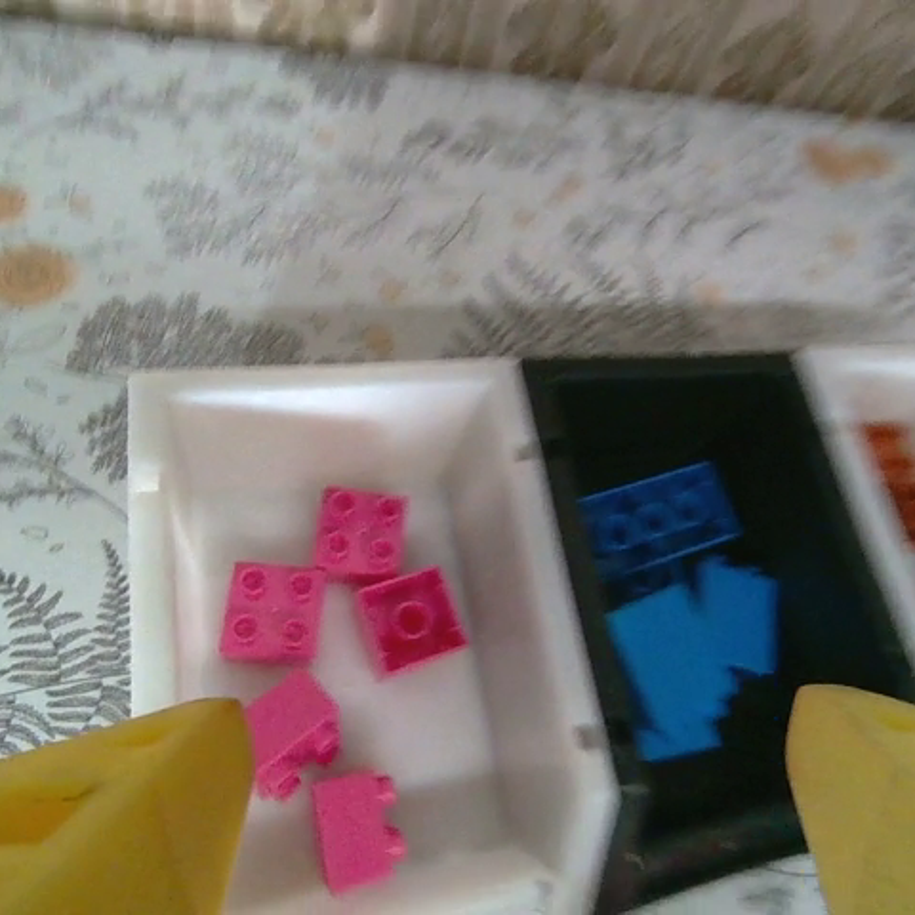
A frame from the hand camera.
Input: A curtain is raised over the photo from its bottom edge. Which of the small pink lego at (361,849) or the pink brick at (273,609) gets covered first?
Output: the small pink lego
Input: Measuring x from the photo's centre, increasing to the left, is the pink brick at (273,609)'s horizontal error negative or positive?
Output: positive
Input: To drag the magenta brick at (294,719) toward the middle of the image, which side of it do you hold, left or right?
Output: right
